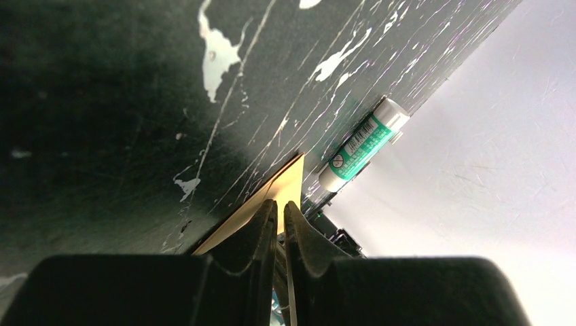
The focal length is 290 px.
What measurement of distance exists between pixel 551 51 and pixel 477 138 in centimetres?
20.1

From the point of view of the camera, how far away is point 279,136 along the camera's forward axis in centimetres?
8.8

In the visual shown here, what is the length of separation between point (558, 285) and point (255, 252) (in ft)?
2.91

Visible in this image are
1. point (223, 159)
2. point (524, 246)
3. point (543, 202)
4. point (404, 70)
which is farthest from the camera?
point (524, 246)

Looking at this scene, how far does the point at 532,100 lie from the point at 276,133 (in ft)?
2.34

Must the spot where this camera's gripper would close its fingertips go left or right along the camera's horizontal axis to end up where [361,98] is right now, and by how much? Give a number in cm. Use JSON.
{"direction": "right", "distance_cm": 3.8}

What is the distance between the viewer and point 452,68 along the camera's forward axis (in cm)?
47.3

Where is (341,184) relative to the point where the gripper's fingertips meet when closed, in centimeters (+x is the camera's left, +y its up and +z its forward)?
(-4.5, 0.4, 6.6)

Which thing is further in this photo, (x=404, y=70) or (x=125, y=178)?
(x=404, y=70)

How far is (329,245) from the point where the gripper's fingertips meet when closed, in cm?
6.7

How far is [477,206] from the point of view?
70.9 cm

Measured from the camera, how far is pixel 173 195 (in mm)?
65

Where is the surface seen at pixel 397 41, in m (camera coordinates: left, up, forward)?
(-0.040, 0.044, 0.102)

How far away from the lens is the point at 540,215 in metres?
0.64

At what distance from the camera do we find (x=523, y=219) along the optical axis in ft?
2.15

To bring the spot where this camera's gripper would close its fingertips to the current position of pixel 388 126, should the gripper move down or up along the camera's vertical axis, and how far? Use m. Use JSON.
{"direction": "up", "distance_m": 0.042}

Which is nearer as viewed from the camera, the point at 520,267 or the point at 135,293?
the point at 135,293

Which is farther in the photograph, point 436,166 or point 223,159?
point 436,166

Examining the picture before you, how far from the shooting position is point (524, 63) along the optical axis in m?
0.57

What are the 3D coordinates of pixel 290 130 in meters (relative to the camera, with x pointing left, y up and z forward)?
(-0.002, 0.011, 0.092)

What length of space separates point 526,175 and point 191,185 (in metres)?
0.78

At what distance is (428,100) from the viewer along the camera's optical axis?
68.8 centimetres

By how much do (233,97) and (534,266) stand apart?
893mm

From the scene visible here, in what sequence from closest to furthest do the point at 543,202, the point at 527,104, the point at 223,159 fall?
the point at 223,159 → the point at 527,104 → the point at 543,202

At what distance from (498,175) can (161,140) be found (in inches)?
31.38

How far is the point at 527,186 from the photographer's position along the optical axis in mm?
632

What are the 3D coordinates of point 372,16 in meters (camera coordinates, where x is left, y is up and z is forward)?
(-0.022, 0.036, 0.070)
